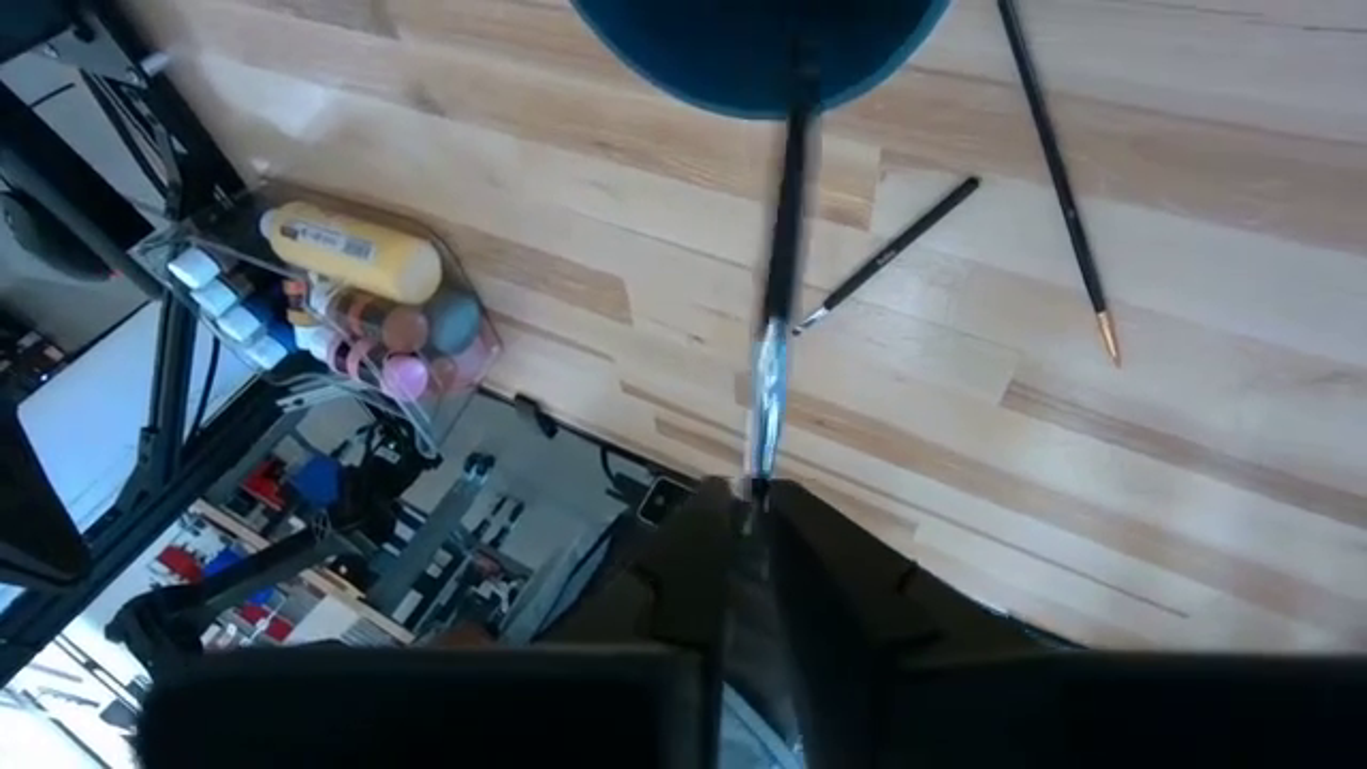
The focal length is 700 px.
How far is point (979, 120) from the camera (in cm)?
24.7
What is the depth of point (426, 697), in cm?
3.5
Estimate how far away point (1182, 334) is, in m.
0.271
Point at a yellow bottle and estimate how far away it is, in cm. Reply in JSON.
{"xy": [372, 257], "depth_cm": 49.4}
